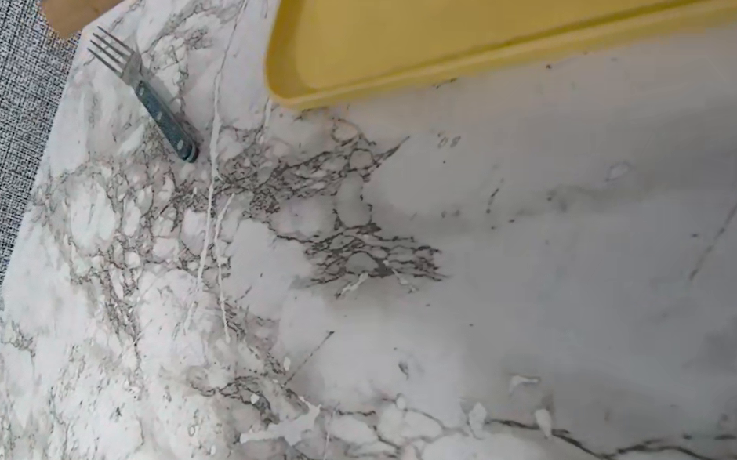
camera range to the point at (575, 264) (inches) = 6.5
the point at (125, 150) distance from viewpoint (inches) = 16.1
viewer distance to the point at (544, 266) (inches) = 6.7
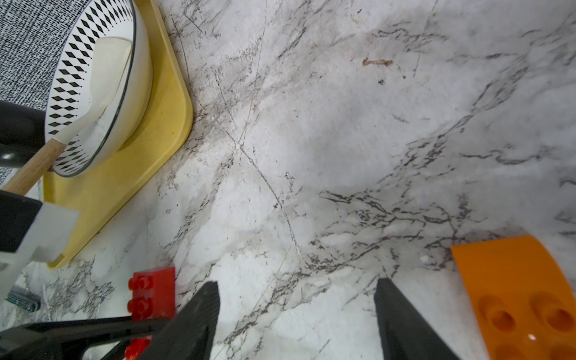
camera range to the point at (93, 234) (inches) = 11.3
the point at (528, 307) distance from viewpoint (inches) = 3.5
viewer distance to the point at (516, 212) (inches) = 4.2
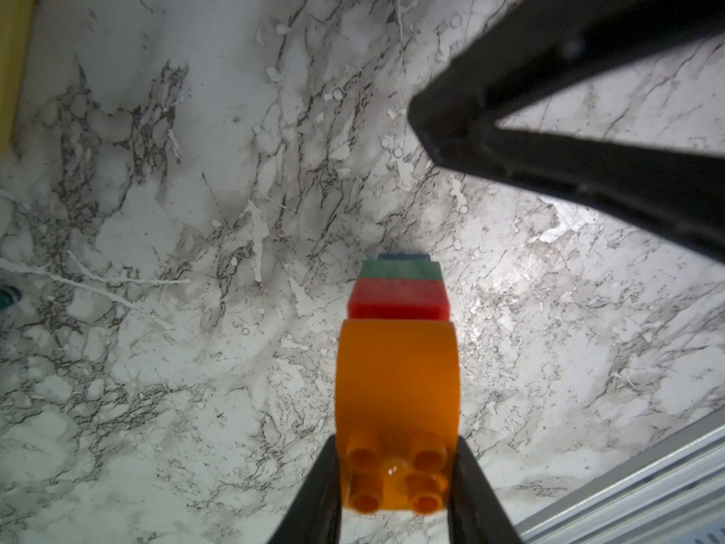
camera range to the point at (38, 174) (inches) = 7.5
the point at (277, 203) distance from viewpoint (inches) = 7.0
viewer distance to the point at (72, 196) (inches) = 7.6
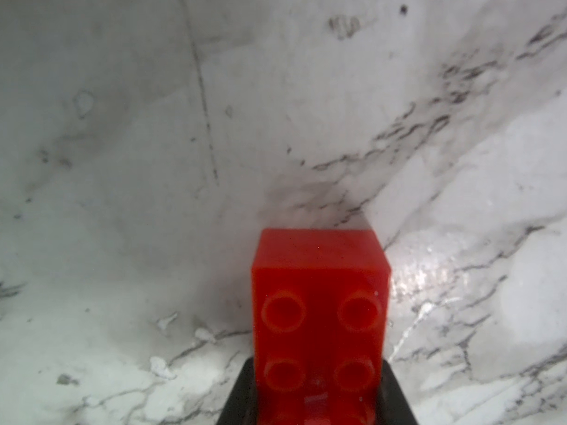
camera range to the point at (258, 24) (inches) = 2.6
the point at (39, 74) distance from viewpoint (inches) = 2.8
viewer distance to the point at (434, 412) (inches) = 4.1
